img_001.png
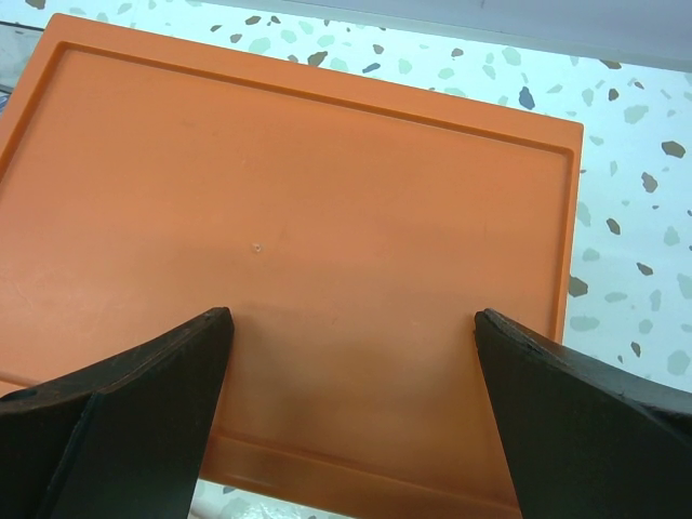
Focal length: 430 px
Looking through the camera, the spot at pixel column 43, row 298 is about 153 millimetres away.
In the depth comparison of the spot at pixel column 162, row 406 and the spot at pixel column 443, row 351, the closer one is the spot at pixel column 162, row 406.
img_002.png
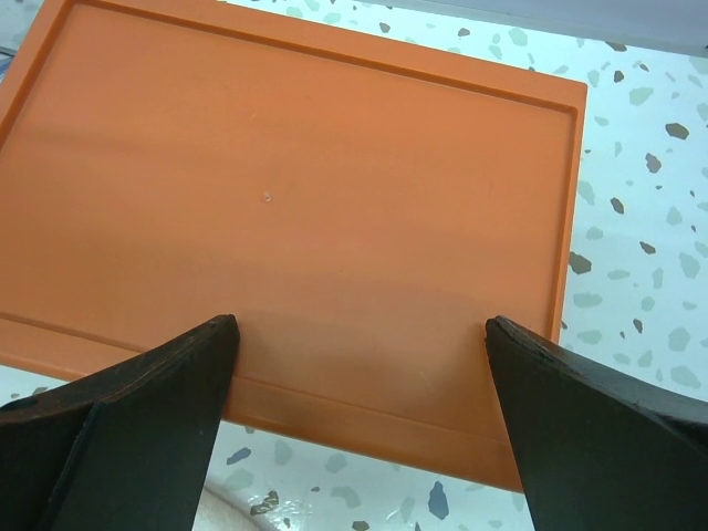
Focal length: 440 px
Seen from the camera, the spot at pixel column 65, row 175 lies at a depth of 165 millimetres.
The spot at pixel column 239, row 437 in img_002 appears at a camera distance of 278 millimetres.
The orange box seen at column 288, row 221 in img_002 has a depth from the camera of 164 millimetres.
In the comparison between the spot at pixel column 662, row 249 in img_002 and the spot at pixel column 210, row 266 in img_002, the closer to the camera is the spot at pixel column 210, row 266 in img_002.
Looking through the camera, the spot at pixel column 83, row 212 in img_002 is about 161 millimetres away.
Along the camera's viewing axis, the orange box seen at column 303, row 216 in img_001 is 163 millimetres out.
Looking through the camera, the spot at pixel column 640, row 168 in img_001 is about 333 millimetres away.
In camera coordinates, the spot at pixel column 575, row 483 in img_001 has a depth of 79 millimetres.
